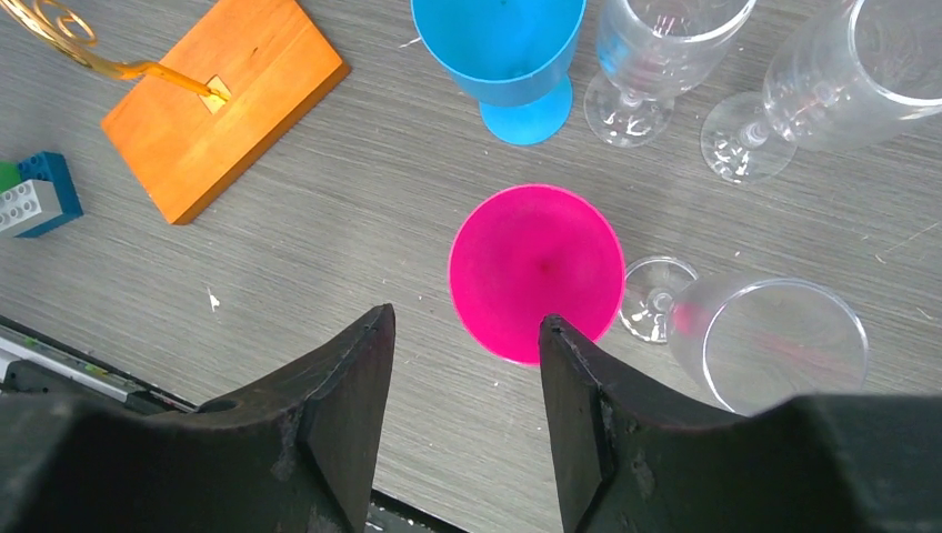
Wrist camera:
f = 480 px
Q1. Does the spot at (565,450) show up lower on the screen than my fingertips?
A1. yes

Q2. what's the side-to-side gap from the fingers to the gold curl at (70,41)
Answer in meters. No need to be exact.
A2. 0.23 meters to the left

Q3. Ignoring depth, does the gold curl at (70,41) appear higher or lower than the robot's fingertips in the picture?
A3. higher

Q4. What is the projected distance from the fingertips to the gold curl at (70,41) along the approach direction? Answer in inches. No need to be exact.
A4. 7 inches

